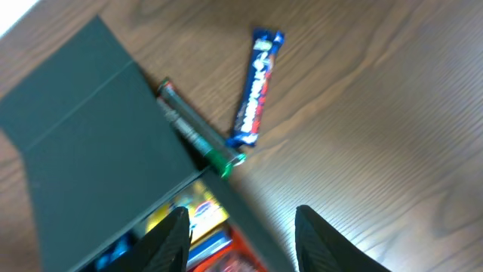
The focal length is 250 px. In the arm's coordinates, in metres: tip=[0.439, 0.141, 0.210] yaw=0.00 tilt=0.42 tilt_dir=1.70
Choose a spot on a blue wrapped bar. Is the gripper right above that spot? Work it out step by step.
Blue wrapped bar: at (256, 87)
Spot straight below the gripper: (249, 159)
Offset right in the image: about 0.008 m
Offset up in the image: about 0.089 m
Image right, in the arm's axes = (cos(yaw), sin(yaw)) = (cos(0.00), sin(0.00)) = (1.000, 0.000)
Image up, in the arm's axes = (-sin(yaw), cos(yaw)) = (0.000, 1.000)
Move = offset right * image right + offset up * image up = 0.008 * (1.000, 0.000) + 0.089 * (0.000, 1.000) = (0.008, 0.089) m
Target = tip + move = (0.439, 0.141) + (0.008, 0.089) = (0.447, 0.230) m
Distance to move = sqrt(0.008^2 + 0.089^2) = 0.089 m
Lined up (within 0.02 m)? 0.089 >= 0.02, so no
